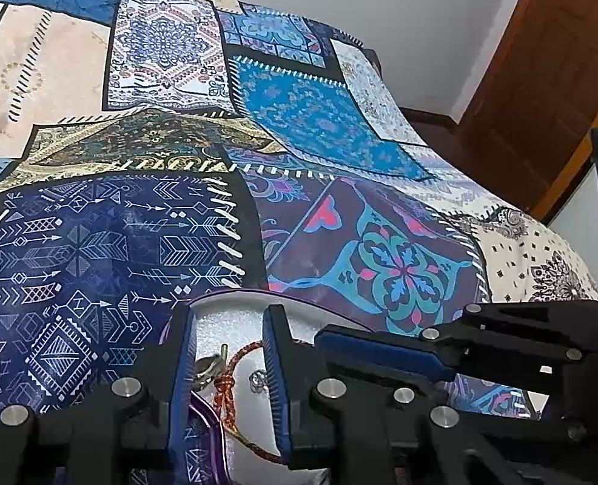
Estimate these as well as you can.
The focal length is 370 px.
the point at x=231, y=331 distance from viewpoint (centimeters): 15.9
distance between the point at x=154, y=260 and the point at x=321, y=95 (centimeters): 47.3
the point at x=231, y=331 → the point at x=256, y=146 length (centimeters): 19.5
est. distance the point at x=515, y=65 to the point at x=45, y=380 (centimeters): 225.5
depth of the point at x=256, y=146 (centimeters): 31.1
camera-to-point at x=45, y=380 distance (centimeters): 11.5
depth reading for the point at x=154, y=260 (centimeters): 17.3
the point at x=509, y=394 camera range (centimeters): 23.6
